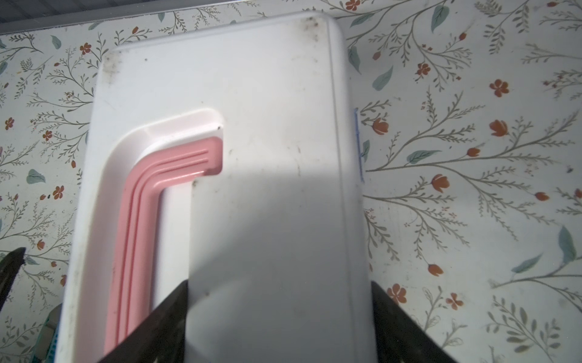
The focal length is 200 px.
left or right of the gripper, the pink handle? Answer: Left
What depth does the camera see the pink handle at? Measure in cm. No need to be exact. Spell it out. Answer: Ten centimetres
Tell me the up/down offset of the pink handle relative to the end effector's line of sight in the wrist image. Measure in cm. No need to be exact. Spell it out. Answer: Up: five centimetres
